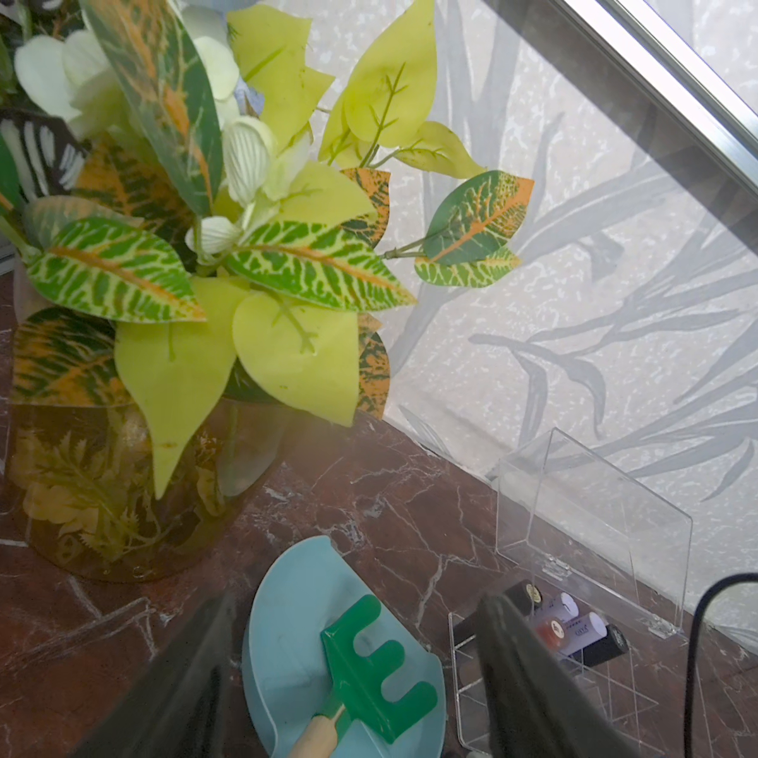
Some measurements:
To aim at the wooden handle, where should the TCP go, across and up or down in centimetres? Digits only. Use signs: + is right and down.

-1.7, +16.2

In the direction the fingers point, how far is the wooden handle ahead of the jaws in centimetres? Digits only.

5.5

